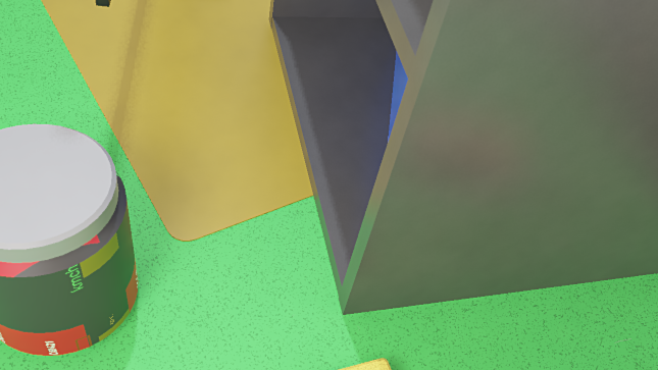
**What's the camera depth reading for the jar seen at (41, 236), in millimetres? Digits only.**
304

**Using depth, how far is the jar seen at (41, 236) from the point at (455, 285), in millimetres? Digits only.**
249

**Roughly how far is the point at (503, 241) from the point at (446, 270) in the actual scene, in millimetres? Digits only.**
40

